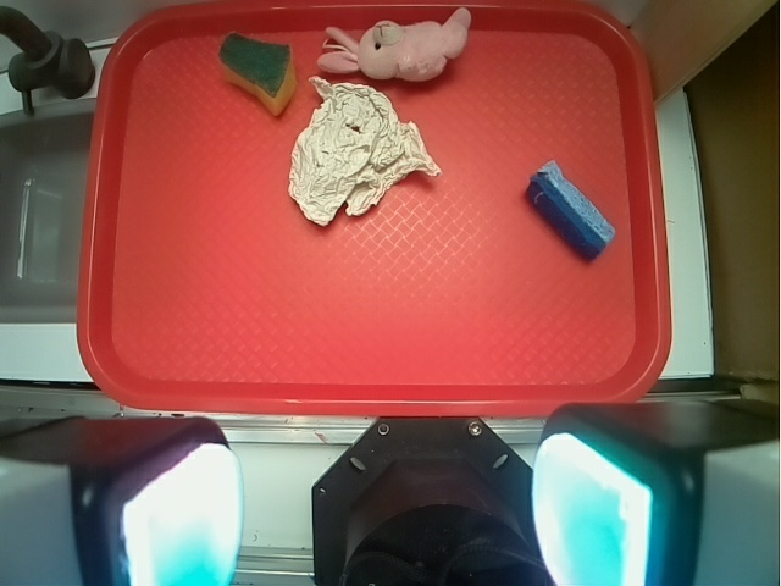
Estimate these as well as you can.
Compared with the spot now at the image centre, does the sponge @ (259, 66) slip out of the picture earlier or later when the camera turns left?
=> Later.
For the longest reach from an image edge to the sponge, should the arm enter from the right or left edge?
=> Right.
